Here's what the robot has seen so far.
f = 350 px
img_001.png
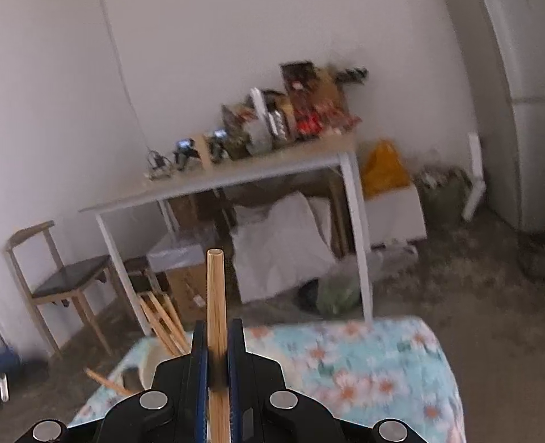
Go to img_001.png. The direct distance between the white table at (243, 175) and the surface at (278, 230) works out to 0.57 m.
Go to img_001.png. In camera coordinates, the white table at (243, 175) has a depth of 1.18 m.
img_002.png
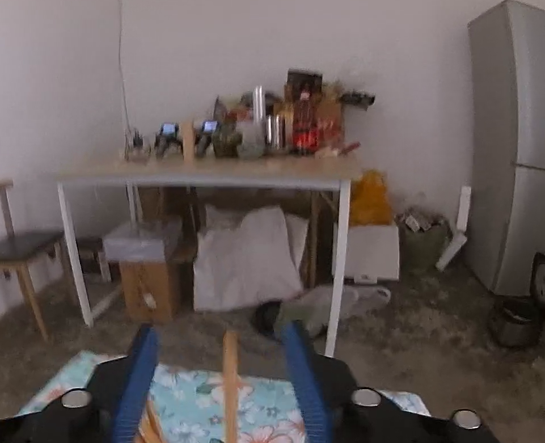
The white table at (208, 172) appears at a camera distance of 1.06 m.
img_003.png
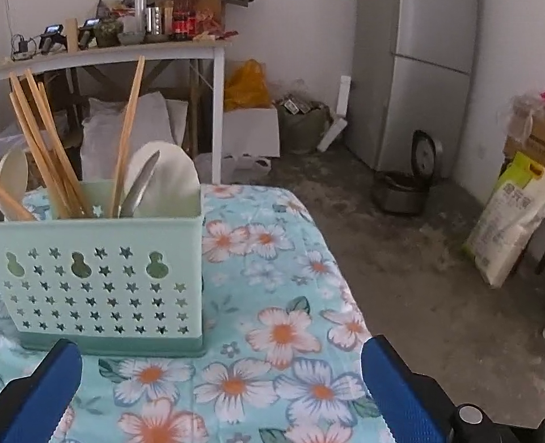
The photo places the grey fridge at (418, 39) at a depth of 1.61 m.
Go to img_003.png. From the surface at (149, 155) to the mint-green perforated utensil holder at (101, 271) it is 0.09 m.
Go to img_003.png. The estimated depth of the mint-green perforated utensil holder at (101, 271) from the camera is 0.21 m.
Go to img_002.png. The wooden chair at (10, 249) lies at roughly 1.21 m from the camera.
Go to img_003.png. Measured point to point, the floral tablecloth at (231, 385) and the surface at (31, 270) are 0.17 m apart.
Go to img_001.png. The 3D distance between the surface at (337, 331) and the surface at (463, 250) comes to 1.40 m.
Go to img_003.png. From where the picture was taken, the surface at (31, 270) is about 0.20 m away.
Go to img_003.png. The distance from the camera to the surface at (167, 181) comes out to 0.24 m.
